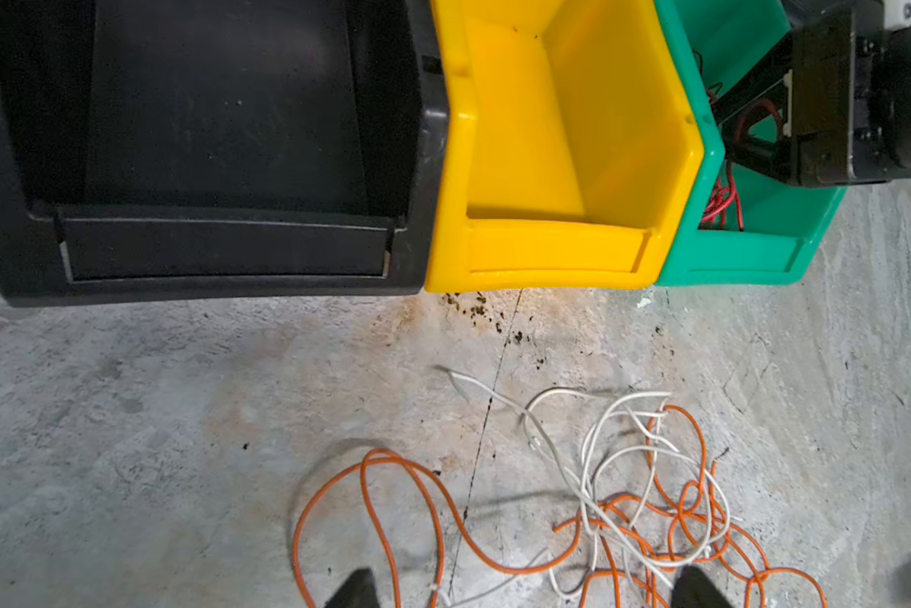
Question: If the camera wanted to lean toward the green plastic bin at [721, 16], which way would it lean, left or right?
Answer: right

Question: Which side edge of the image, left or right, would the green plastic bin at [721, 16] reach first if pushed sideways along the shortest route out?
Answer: right

